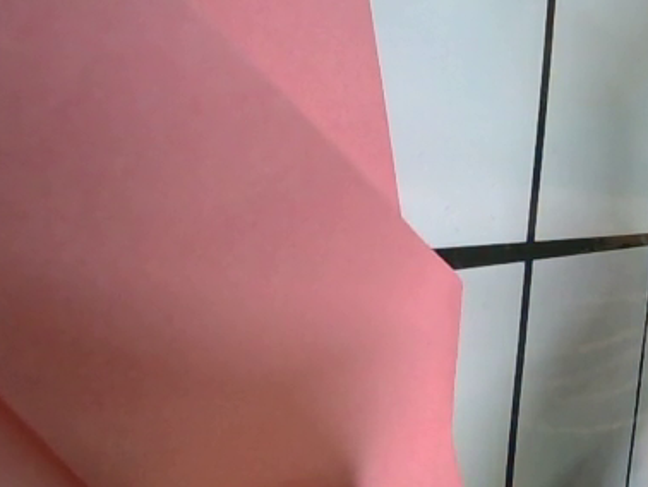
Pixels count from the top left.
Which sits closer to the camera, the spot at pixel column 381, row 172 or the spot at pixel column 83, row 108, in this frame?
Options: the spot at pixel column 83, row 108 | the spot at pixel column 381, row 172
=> the spot at pixel column 83, row 108
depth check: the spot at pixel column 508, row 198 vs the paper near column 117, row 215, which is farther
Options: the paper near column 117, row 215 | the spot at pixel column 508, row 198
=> the spot at pixel column 508, row 198
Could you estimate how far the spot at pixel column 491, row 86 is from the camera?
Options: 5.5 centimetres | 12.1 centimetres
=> 12.1 centimetres
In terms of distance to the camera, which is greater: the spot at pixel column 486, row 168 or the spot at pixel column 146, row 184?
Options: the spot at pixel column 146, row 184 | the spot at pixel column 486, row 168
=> the spot at pixel column 486, row 168
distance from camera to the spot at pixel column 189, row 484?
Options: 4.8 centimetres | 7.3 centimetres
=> 7.3 centimetres
